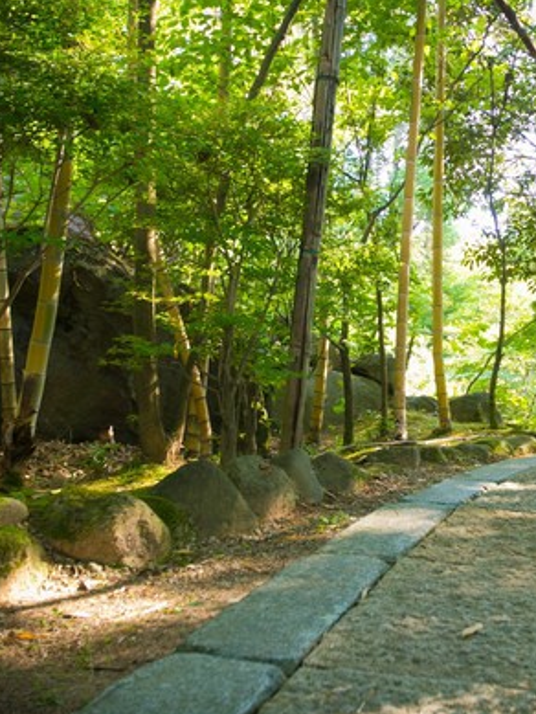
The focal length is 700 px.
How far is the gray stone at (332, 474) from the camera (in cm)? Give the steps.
Endpoints: (315, 473), (359, 473)
Real size ≈ 26.6 cm
Apparent size = 359 - 315 = 44 px
Distance = focal length · real size / apparent size = 700 · 26.6 / 44 = 423.2 cm
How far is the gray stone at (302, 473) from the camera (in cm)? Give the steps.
Endpoints: (286, 449), (320, 503)
Real size ≈ 36.1 cm
Apparent size = √((320 - 286)² + (503 - 449)²) = 64 px
Distance = focal length · real size / apparent size = 700 · 36.1 / 64 = 394.8 cm
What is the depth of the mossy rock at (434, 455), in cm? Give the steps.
Endpoints: (420, 457), (448, 457)
Real size ≈ 23.0 cm
Apparent size = 448 - 420 = 28 px
Distance = focal length · real size / apparent size = 700 · 23.0 / 28 = 575.0 cm
